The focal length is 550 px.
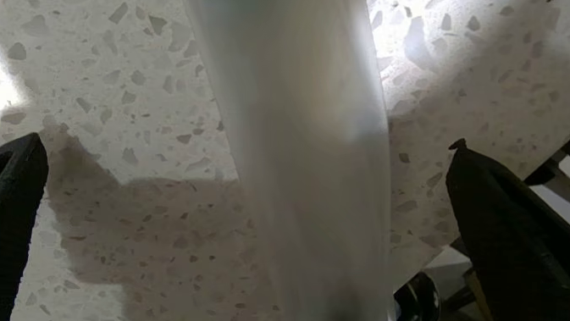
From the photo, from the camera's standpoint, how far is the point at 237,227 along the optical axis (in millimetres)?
146

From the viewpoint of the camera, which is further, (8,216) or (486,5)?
(486,5)

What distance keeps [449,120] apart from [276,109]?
0.149 ft

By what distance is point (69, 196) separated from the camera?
0.444 feet

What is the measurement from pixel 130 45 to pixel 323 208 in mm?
57

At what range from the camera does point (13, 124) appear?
12.4 cm

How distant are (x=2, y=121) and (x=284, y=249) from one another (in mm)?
75

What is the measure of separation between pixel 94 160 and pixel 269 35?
5.5cm

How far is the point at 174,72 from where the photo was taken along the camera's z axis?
0.407ft

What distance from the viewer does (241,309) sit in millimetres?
161

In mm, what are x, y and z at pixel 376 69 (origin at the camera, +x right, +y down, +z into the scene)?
(19, -20, 127)

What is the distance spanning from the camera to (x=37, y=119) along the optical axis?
125mm

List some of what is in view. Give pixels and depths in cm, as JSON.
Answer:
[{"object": "speckled counter", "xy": [135, 96], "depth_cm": 12.5}]

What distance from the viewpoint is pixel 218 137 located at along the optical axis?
133 mm

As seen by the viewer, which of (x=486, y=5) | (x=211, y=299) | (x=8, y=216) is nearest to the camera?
(x=8, y=216)

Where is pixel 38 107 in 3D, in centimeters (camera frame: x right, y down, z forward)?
(-5.8, -1.2, 12.3)

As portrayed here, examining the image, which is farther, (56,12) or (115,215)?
(115,215)

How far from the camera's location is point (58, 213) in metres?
0.14
